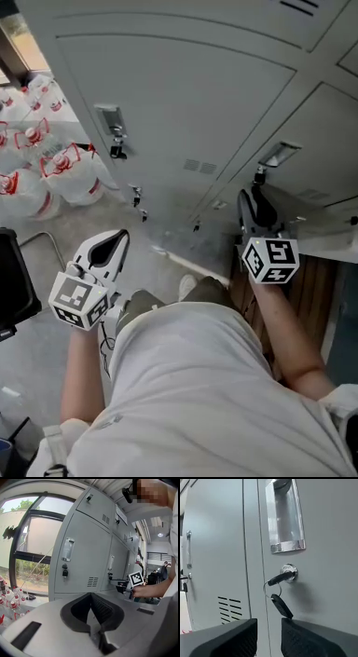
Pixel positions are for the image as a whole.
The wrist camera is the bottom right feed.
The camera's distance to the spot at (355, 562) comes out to nine centimetres.
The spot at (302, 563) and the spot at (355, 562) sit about five centimetres from each other.
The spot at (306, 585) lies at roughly twelve centimetres from the camera.
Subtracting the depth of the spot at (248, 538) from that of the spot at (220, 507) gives three centimetres.
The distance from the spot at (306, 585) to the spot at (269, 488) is thirteen centimetres.
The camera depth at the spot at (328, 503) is ten centimetres.
